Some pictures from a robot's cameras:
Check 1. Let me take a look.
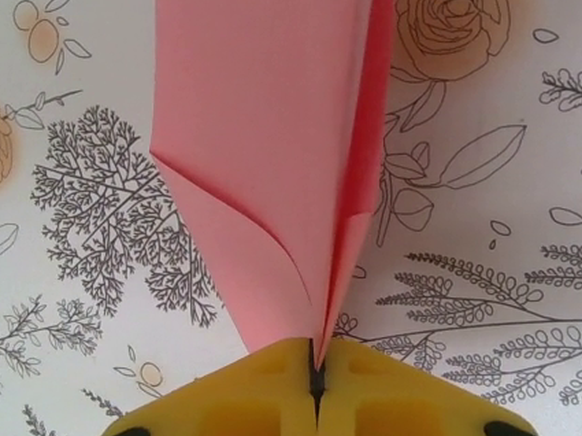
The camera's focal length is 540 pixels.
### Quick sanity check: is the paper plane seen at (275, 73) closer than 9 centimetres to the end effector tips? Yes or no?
yes

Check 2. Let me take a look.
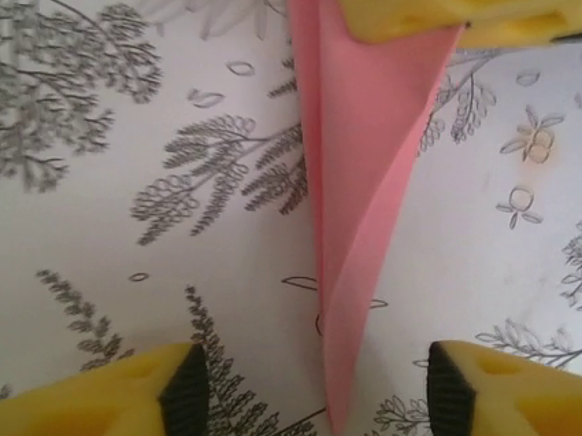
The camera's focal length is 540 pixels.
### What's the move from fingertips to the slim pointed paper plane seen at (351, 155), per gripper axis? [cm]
0.6 centimetres right / 3.1 centimetres up / 2.0 centimetres forward

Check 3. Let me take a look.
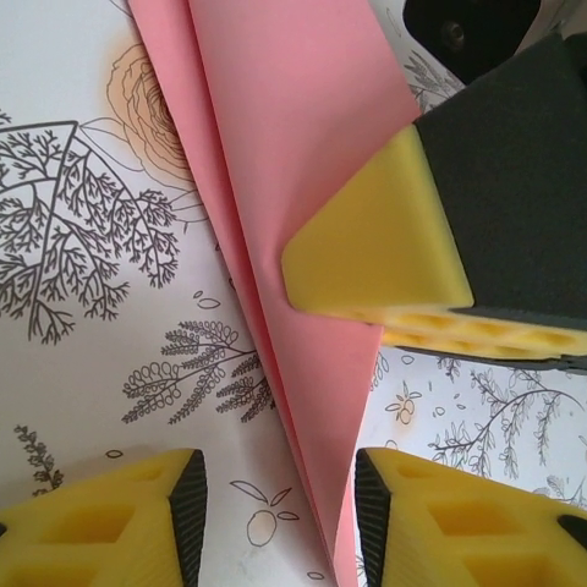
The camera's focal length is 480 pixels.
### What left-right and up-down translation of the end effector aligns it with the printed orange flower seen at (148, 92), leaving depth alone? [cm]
3.2 centimetres left / 6.6 centimetres up

